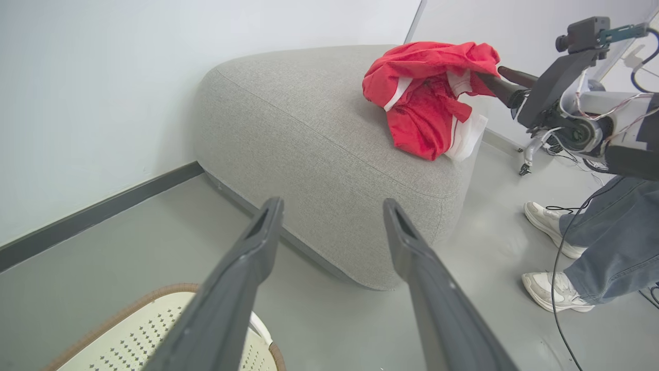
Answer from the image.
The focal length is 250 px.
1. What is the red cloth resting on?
It is resting on a grey, fabric-covered seat.
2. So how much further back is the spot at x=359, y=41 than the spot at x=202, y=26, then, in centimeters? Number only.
51.7
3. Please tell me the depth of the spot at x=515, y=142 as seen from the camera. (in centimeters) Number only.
146.0
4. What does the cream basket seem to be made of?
It seems to be made of plastic.
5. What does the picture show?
A robot arm's gripper is at a red and white cloth on a grey upholstered seat, with a cream perforated basket in the foreground and a person's legs at the right.
